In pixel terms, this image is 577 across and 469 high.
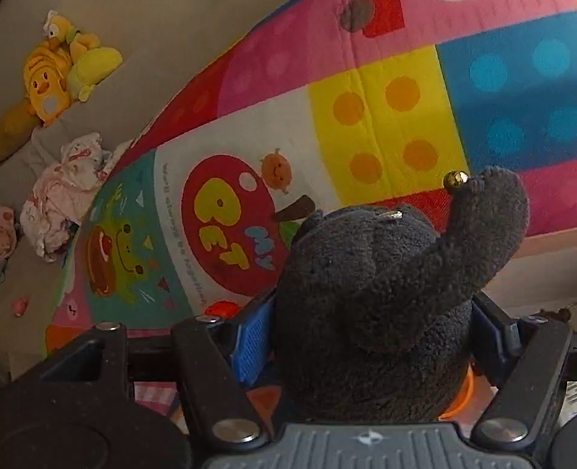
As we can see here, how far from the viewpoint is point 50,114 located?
1377mm

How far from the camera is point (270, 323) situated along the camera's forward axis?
118mm

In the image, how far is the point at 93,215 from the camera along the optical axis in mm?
556

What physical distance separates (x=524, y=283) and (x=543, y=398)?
21.7cm

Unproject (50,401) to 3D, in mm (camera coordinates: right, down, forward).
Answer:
(-40, 27, 63)

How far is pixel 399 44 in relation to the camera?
276 millimetres

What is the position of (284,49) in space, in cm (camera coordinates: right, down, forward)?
(-0.7, -14.6, 34.1)

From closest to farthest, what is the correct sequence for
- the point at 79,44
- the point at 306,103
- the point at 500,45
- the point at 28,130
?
1. the point at 500,45
2. the point at 306,103
3. the point at 79,44
4. the point at 28,130

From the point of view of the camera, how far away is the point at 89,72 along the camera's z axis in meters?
1.157

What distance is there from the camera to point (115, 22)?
1.217 m

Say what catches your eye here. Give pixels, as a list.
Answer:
- black plush toy (388, 296)

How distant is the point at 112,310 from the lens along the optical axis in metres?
0.538

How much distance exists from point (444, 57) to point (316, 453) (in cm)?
26.6

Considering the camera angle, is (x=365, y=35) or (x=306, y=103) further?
(x=306, y=103)

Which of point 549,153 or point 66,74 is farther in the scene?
point 66,74

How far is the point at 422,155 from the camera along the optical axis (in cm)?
29.2

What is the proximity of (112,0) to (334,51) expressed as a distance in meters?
1.188

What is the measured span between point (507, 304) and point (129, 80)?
3.639 ft
